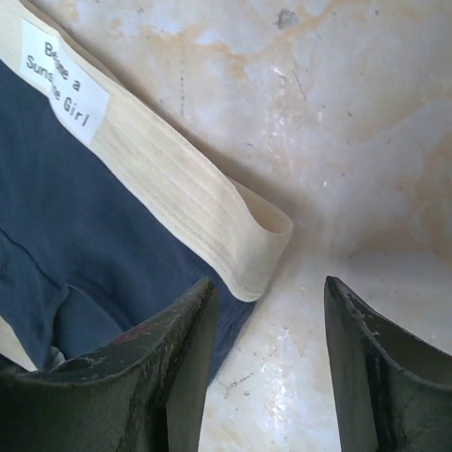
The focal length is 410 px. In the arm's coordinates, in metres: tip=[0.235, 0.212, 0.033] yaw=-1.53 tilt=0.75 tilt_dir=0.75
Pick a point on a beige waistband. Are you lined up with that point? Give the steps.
Beige waistband: pixel (221, 220)
Spot straight below the gripper: (297, 266)
Offset right in the picture ≈ -0.028 m
Offset up in the picture ≈ 0.017 m
Picture right, in the arm's axes = (cos(yaw), sin(yaw)) = (cos(-1.53), sin(-1.53)) = (0.041, -0.999)
Picture up, in the arm's axes = (-sin(yaw), cos(yaw)) = (0.999, 0.041)
Move = offset right * picture right + offset up * picture up = -0.028 * (0.041, -0.999) + 0.017 * (0.999, 0.041) = (0.016, 0.029) m
Target = tip + move = (0.235, 0.212) + (0.016, 0.029) = (0.251, 0.241) m
Length of the move = sqrt(0.016^2 + 0.029^2) = 0.033 m
Lined up (within 0.02 m)? 0.033 >= 0.02, so no
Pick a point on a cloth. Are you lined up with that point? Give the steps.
Cloth: pixel (86, 266)
Spot straight below the gripper: (297, 266)
Offset right in the picture ≈ -0.135 m
Offset up in the picture ≈ -0.031 m
Picture right, in the arm's axes = (cos(yaw), sin(yaw)) = (cos(-1.53), sin(-1.53)) = (0.041, -0.999)
Picture up, in the arm's axes = (-sin(yaw), cos(yaw)) = (0.999, 0.041)
Move = offset right * picture right + offset up * picture up = -0.135 * (0.041, -0.999) + (-0.031) * (0.999, 0.041) = (-0.037, 0.134) m
Target = tip + move = (0.235, 0.212) + (-0.037, 0.134) = (0.198, 0.346) m
Length of the move = sqrt((-0.037)^2 + 0.134^2) = 0.139 m
Lined up (within 0.02 m)? 0.139 >= 0.02, so no
